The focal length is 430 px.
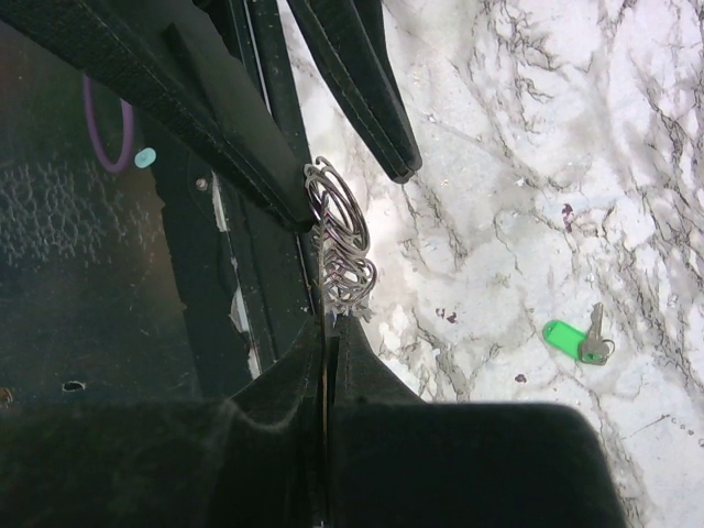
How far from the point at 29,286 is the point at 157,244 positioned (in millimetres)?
150

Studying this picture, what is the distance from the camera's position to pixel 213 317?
41.4 cm

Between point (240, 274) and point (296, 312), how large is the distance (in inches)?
2.56

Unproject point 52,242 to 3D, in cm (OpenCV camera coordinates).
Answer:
(-30.9, -2.5, 43.5)

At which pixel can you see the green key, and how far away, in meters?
(564, 338), 0.371 meters

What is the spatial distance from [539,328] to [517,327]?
0.019 meters

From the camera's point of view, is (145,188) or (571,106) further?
(145,188)

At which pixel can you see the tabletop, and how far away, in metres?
(528, 132), 0.373 metres

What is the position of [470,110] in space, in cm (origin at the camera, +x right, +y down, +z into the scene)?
(10.1, -13.8, 37.9)

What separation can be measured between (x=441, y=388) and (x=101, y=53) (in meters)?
0.366

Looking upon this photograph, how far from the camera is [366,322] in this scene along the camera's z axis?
1.295 ft

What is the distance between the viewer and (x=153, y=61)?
0.249ft

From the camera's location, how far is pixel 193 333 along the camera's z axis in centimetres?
41.7

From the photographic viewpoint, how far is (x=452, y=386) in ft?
1.265

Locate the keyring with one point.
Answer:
(339, 237)

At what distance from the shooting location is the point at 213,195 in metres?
0.411

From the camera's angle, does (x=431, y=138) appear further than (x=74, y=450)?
Yes

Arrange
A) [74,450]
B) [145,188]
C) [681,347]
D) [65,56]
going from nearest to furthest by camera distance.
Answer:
[74,450] < [65,56] < [681,347] < [145,188]

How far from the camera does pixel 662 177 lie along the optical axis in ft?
1.177

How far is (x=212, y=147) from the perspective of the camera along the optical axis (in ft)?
0.284
